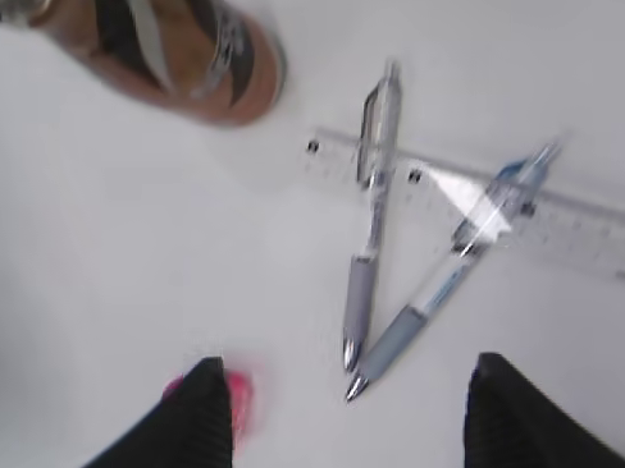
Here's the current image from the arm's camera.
Prompt: Where does the sharpener at (x=241, y=400) sit laterally compared with the fingertips (mm)?
Response: 47 millimeters left

Prompt: In this wrist-cam shot, is the pens at (x=372, y=242) on the left or the right side of the fingers?
Response: right

Prompt: How far forward until the jaws are level with the pens at (x=372, y=242) (mm)?
Response: about 158 millimeters

Prompt: I'm the arm. In my wrist camera, how far is the sharpener at (x=241, y=400) above or below where I'm pointing (mm)?
Response: 122 millimeters down

